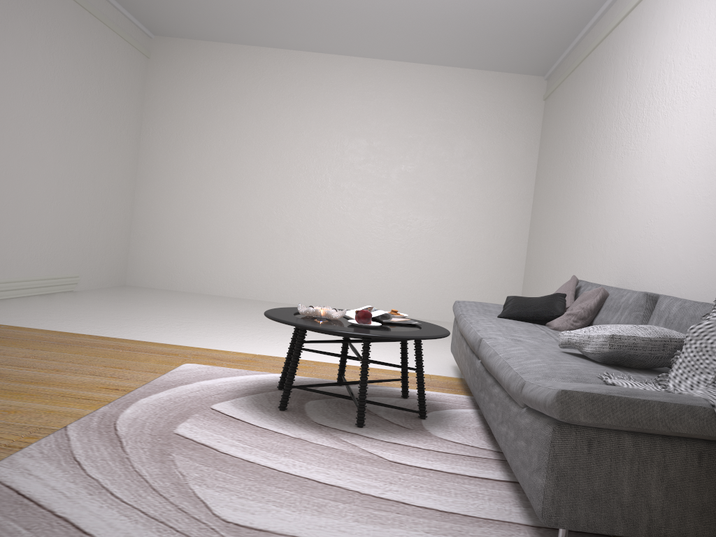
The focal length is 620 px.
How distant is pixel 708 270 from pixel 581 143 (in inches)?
116

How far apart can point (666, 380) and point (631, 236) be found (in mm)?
2452

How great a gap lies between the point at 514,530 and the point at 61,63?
6.10m

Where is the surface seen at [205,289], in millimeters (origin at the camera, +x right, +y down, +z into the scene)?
(-2279, 257, 7982)

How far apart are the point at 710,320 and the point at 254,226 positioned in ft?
21.2

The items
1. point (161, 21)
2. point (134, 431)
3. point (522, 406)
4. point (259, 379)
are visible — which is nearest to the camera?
point (522, 406)

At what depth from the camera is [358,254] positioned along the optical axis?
792 cm

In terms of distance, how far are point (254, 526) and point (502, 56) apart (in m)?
6.58

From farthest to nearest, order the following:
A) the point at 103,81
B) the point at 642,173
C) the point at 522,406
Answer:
the point at 103,81
the point at 642,173
the point at 522,406

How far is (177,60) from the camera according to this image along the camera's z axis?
791cm

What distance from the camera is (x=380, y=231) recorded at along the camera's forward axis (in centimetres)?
791

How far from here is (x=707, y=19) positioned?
3.57 meters

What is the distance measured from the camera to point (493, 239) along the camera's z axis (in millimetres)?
7875

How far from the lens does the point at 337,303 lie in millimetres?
7946

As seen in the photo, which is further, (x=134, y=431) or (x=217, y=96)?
(x=217, y=96)

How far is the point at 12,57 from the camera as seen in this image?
17.3 ft

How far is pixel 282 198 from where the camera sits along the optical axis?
7.92 m

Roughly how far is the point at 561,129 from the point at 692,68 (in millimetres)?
3108

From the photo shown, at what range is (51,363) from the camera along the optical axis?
3361mm

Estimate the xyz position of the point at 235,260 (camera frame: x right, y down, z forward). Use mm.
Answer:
(-1886, -112, 7959)

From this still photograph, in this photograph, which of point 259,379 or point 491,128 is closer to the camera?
point 259,379

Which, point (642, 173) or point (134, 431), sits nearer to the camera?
point (134, 431)

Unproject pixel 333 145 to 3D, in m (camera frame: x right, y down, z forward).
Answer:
(-0.62, -1.57, 7.89)
